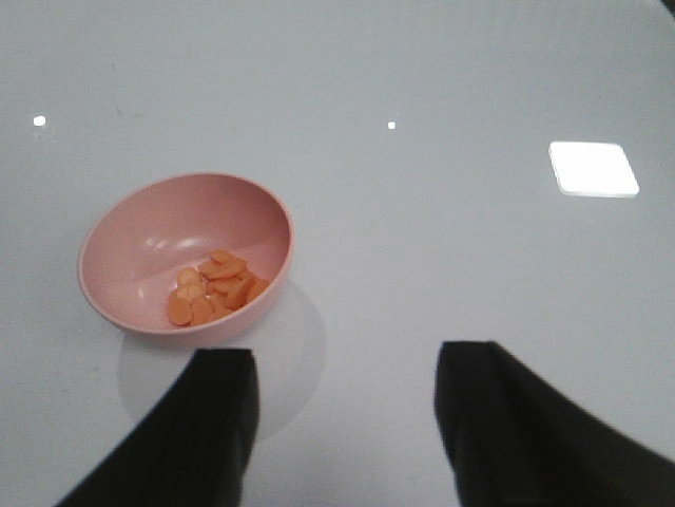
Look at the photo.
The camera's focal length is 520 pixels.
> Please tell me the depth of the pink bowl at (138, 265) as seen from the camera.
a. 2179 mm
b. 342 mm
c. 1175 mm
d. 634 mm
b
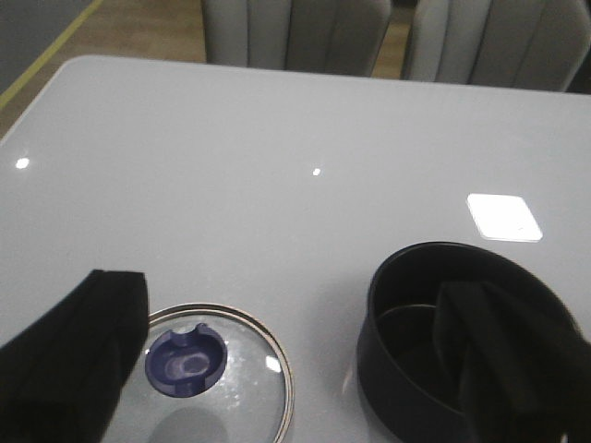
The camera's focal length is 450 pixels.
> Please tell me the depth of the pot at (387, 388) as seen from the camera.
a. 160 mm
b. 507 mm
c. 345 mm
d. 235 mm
c
